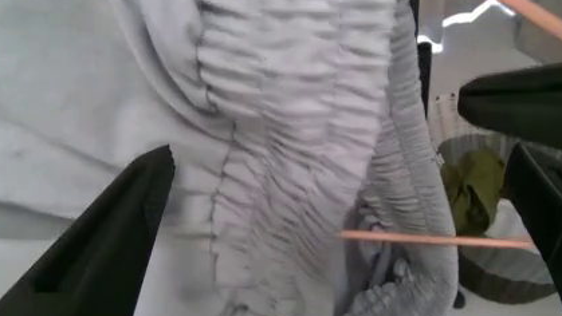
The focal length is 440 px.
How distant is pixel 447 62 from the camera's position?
167.3 centimetres

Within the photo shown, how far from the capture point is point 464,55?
1.674m

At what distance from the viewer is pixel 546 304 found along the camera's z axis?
3.591ft

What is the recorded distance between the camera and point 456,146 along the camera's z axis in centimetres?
111.3

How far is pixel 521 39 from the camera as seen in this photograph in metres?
1.619
